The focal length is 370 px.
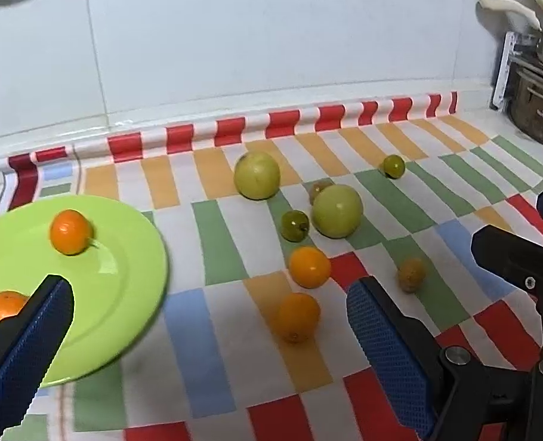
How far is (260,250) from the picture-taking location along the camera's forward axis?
33.2 centimetres

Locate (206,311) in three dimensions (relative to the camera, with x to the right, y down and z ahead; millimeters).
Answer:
(-49, 72, 277)

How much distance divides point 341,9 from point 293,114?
6.44 inches

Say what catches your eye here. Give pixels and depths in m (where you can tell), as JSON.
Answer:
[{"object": "green plate", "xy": [119, 286], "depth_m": 0.281}, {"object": "small brownish fruit", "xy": [318, 188]}, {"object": "small dark green fruit", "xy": [295, 225], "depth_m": 0.330}, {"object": "dull yellow-orange fruit", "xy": [412, 274], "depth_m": 0.289}]

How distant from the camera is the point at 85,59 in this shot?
1.179ft

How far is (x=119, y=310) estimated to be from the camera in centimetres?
25.7

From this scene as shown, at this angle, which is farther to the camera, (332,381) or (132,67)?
(132,67)

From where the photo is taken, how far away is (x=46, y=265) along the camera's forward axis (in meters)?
0.289

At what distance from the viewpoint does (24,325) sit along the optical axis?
0.242ft

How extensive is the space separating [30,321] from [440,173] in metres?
0.476

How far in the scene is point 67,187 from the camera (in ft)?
1.290

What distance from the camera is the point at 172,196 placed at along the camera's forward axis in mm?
388

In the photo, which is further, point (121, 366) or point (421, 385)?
point (121, 366)

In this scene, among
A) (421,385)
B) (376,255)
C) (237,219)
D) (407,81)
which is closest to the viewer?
(421,385)

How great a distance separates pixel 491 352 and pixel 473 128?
0.423 meters

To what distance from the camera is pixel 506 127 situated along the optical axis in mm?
582

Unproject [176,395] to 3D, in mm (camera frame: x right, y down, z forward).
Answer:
(-58, 119, 220)

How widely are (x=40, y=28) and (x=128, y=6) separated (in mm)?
108
